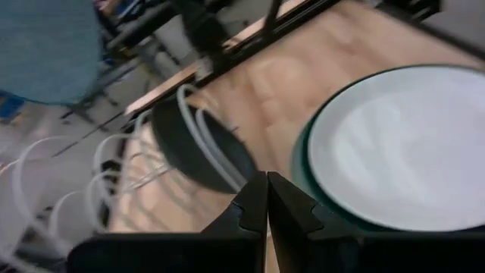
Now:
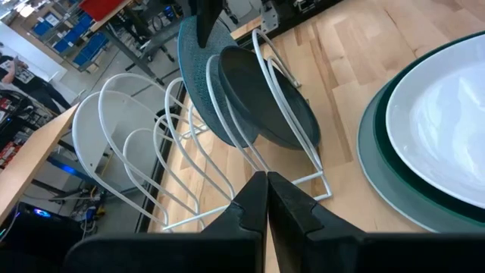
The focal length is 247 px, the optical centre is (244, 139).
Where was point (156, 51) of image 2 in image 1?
[96, 97]
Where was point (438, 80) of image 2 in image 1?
[347, 115]
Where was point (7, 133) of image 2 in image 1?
out of view
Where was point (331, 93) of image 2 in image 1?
[265, 133]
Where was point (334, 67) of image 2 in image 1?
[265, 108]
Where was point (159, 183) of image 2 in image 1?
hidden
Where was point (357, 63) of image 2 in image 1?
[283, 103]
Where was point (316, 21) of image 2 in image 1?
[246, 66]
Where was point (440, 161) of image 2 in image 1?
[359, 187]
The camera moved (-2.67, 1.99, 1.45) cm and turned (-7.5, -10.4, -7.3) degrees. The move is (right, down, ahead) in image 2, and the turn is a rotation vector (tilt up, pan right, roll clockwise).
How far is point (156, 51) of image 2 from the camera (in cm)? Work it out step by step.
Match in image 1: (96, 97)
Lens distortion: small
Without the rotation = (96, 97) rotated by (7.5, 10.4, 7.3) degrees = (156, 53)
Shift in y = 53 - 51 = 2 px, too small to triangulate
Depth ≈ 364.9 cm
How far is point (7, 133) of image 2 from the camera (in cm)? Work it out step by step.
Match in image 1: out of view, so can't triangulate
Depth ≈ 213.7 cm
